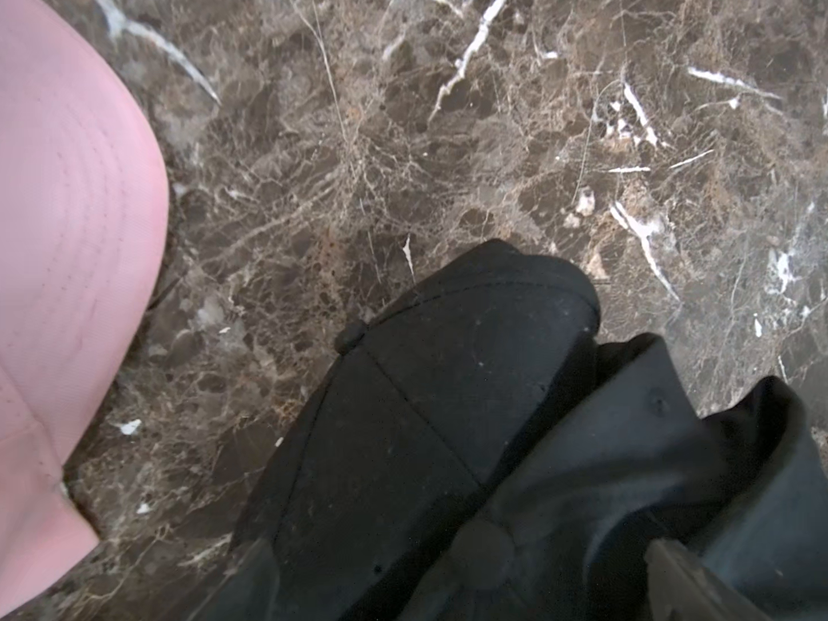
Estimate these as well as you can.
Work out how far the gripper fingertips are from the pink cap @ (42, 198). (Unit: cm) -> 17.6 cm.
